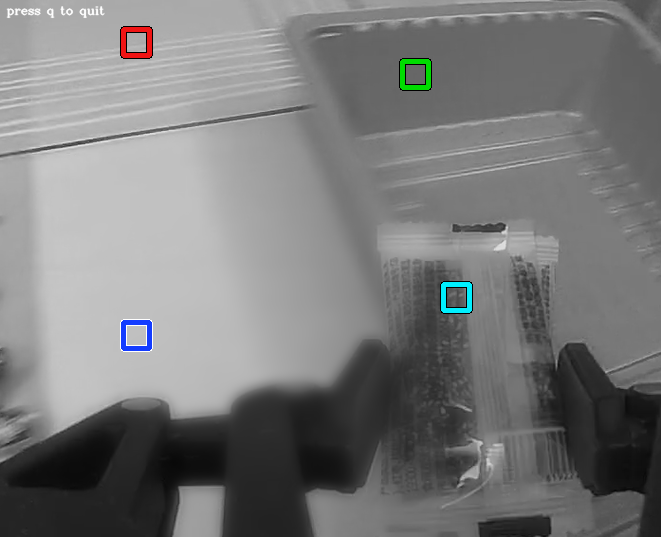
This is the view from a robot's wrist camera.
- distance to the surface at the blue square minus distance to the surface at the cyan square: 13.5 centimeters.
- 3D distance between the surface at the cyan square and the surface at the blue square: 17.7 centimeters.
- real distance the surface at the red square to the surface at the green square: 18.1 centimeters.
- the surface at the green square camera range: 36.5 centimeters.
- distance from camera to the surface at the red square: 41.7 centimeters.
